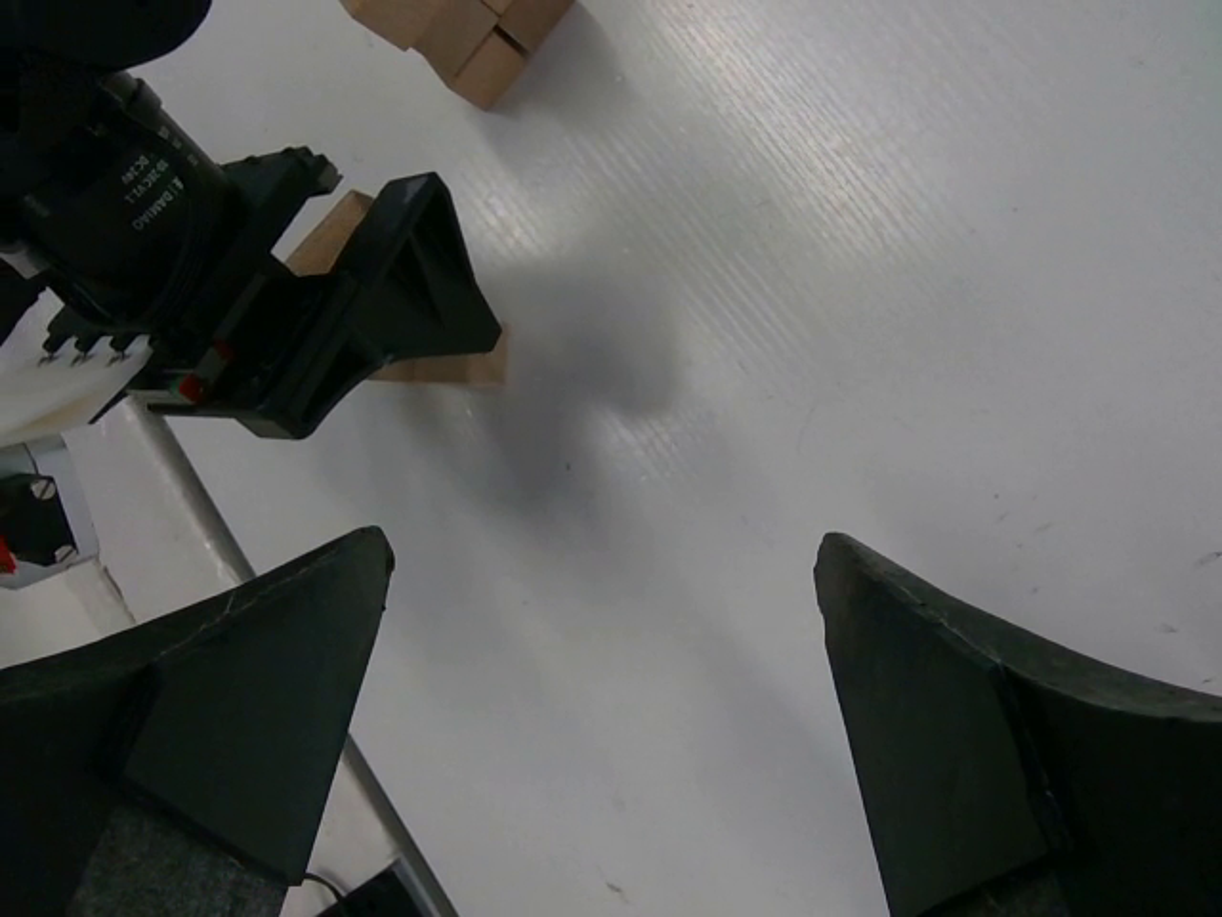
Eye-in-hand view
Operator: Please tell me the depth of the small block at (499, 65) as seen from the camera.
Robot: 12.7 in
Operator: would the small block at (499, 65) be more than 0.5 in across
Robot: yes
